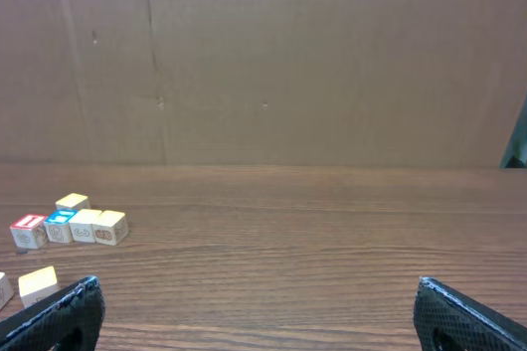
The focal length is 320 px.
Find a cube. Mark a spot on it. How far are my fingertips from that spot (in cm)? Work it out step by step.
Where the fingertips would meet: pixel (256, 295), depth ≈ 9.5 cm
Cube: pixel (28, 229), depth ≈ 38.9 cm
Forward = object depth - fingertip depth = 38.9 - 9.5 = 29.4 cm
Right of the fingertips ≈ -27.7 cm
Down from the fingertips ≈ 2.9 cm
Straight-line distance = sqrt(forward^2 + right^2 + down^2) = sqrt(29.4^2 + (-27.7)^2 + 2.9^2) = 40.5 cm
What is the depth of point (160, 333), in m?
0.295
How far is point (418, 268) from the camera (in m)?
0.377
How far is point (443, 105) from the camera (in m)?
0.593
